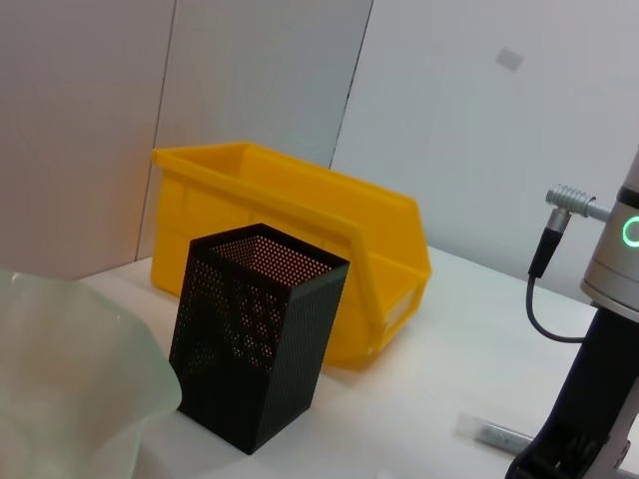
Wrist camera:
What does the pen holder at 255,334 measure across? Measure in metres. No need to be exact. 0.10 metres
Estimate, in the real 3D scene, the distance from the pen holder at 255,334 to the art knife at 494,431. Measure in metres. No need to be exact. 0.20 metres
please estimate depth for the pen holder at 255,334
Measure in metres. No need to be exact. 0.34 metres
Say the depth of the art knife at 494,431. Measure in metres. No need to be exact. 0.42 metres
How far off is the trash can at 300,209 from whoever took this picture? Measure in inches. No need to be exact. 17 inches
